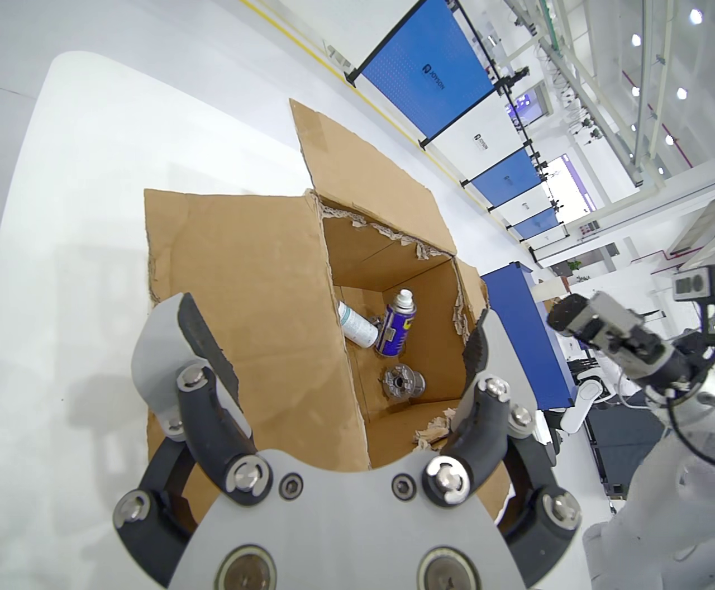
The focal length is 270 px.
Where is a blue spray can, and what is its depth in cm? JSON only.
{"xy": [397, 328], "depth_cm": 41.5}
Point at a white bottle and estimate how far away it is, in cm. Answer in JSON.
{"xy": [357, 326], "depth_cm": 39.2}
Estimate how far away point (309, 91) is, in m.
2.057
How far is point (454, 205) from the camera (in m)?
3.745
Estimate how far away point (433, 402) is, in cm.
44.9
